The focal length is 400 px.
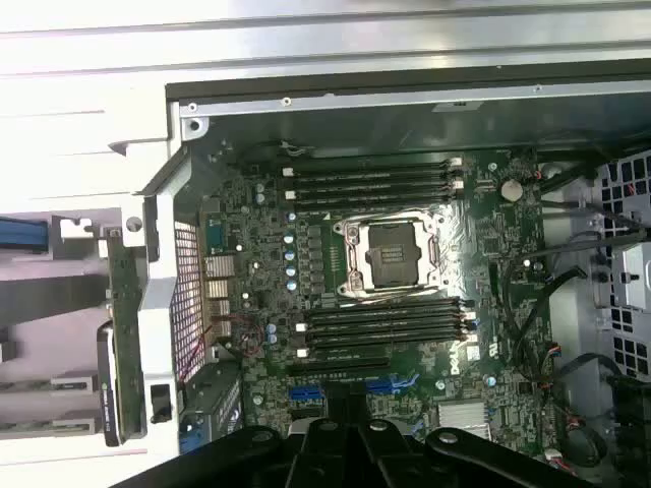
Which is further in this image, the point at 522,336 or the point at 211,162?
the point at 522,336

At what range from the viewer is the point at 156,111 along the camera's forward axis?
210 millimetres

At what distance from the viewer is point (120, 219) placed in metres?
0.368

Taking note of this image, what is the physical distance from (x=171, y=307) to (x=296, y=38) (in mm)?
294

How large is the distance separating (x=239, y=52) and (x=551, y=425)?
0.454 meters

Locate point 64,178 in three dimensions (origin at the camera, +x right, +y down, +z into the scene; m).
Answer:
(-0.245, -0.066, 0.374)

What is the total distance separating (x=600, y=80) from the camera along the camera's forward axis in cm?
21.9

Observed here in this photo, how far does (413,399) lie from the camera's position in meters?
0.361

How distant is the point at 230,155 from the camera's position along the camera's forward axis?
1.016 ft

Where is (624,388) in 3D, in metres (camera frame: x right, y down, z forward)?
(0.237, 0.111, 0.314)

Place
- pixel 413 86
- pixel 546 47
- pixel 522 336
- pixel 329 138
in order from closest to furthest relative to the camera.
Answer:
pixel 413 86
pixel 329 138
pixel 522 336
pixel 546 47

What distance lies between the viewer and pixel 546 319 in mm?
363

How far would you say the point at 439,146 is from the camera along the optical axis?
13.99 inches

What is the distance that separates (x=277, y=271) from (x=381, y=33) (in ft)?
0.817

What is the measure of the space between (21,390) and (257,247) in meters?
0.250

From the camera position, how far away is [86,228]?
253 millimetres

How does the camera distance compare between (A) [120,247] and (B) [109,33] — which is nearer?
(A) [120,247]

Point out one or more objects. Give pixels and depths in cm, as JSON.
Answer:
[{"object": "black linkage bars", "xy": [254, 446], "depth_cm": 9.5}]
